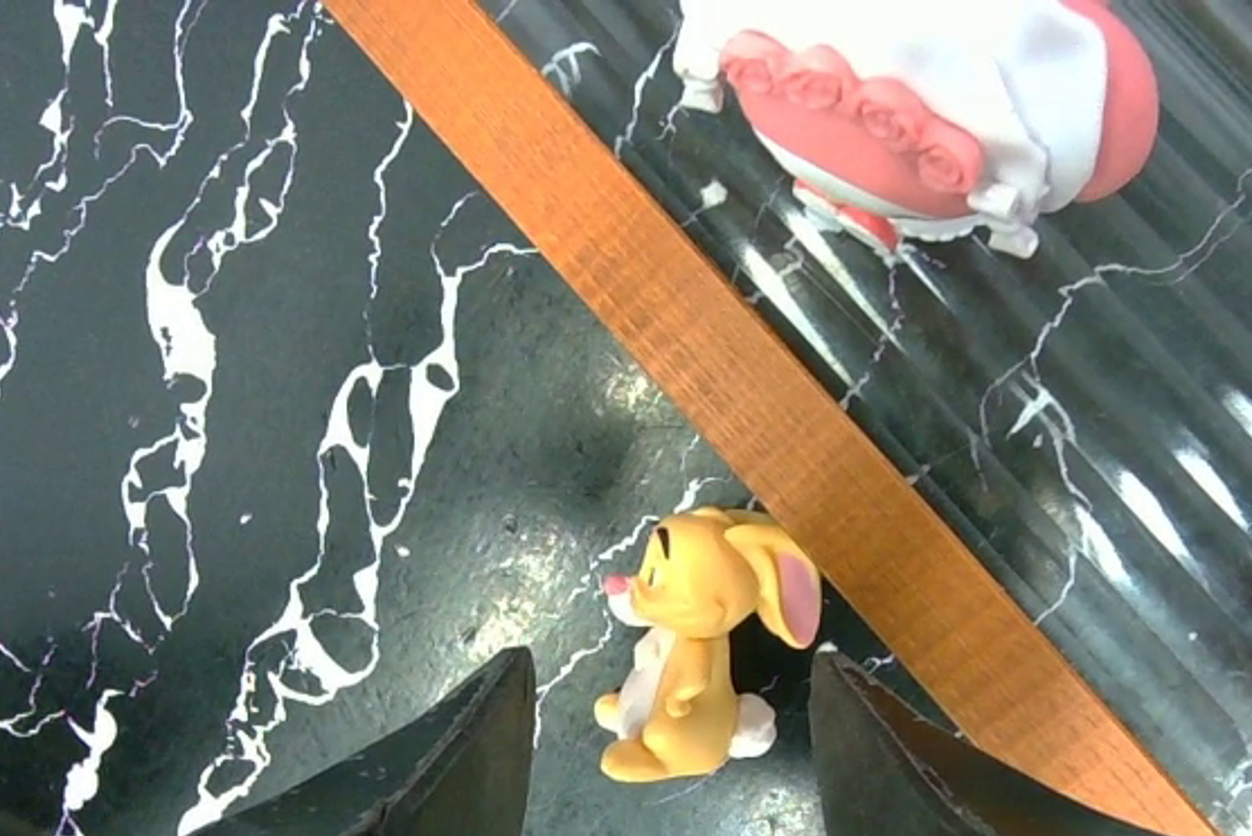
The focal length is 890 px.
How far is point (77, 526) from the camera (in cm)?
20.6
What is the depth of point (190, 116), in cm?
18.7
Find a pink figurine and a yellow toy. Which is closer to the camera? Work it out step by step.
Pink figurine: at (924, 118), depth ≈ 8.9 cm
Yellow toy: at (719, 568), depth ≈ 15.1 cm
Compare the depths: 8.9 < 15.1
Closer to the camera: pink figurine
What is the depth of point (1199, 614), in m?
0.154
